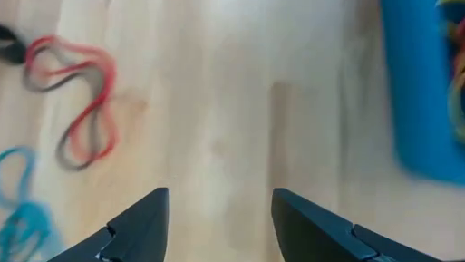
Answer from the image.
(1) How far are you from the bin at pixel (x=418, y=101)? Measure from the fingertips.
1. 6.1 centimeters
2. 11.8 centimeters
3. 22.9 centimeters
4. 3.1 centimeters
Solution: 2.
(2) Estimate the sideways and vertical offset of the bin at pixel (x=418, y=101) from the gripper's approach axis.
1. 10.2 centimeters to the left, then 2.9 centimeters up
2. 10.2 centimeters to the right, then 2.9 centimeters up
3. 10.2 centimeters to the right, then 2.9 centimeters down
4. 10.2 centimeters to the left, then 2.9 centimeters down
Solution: 2.
